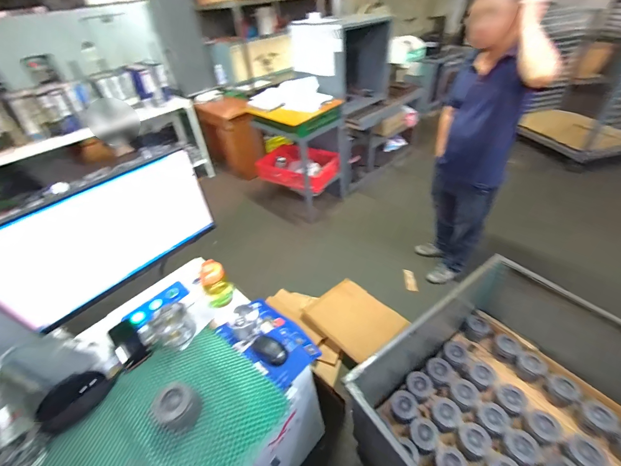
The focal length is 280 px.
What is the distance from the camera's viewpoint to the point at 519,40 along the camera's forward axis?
1.041 metres

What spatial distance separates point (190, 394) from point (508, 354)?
1.215 m

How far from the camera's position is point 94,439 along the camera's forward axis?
683 mm

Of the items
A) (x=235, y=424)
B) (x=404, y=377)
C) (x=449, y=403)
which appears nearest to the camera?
(x=235, y=424)

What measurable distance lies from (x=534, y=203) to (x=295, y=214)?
1.763m

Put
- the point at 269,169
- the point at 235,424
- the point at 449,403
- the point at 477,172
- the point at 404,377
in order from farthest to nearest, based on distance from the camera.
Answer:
the point at 269,169
the point at 477,172
the point at 404,377
the point at 449,403
the point at 235,424

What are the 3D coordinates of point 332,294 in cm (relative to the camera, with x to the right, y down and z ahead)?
(14.6, 40.6, 187.6)

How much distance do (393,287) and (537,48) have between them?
1677 mm

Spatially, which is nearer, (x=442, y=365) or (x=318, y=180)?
(x=442, y=365)

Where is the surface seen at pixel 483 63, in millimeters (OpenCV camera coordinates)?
(767, -753, 1256)

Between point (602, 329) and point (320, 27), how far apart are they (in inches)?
93.17

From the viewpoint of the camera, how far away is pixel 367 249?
2.395 metres

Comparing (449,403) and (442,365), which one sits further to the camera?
(442,365)

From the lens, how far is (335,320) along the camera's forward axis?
5.900 feet

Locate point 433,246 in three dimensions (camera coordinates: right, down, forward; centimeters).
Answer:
(91.7, 9.8, 210.0)

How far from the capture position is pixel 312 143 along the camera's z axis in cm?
218.8

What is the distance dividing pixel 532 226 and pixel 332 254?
145.4 cm

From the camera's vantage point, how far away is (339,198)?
266.3cm

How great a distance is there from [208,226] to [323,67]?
1.818m

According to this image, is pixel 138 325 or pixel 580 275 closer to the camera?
pixel 138 325

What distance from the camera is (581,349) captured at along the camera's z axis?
1.211 metres

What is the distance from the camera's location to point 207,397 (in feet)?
2.386

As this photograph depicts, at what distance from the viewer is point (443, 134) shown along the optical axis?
1.590 meters
